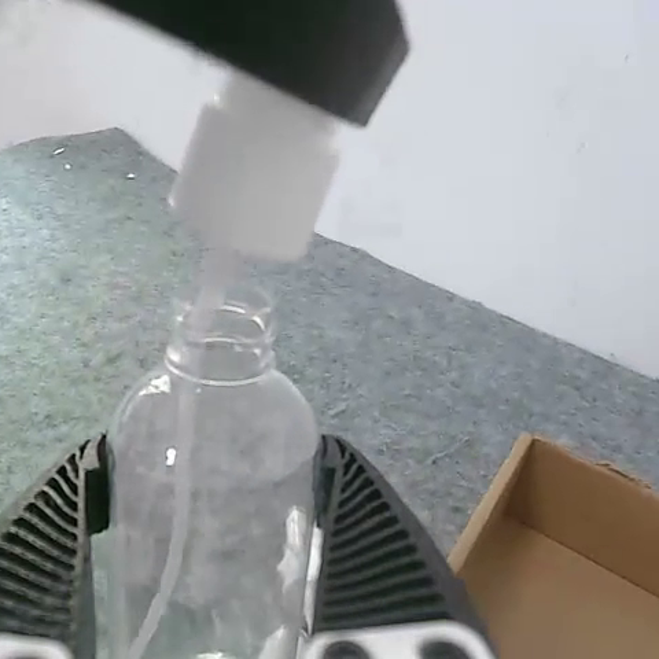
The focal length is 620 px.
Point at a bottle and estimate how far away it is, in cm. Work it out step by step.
Pixel: (213, 438)
Edge pixels: (111, 471), (313, 474)
Size in the image = sqrt((313 - 111)^2 + (474 - 471)^2) = 202 px
Real size ≈ 4.0 cm
Distance from the camera = focal length * real size / size in the image = 620 * 4.0 / 202 = 12.3 cm
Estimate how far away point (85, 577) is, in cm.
9.5
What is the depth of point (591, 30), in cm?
43.9
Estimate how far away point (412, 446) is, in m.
0.386
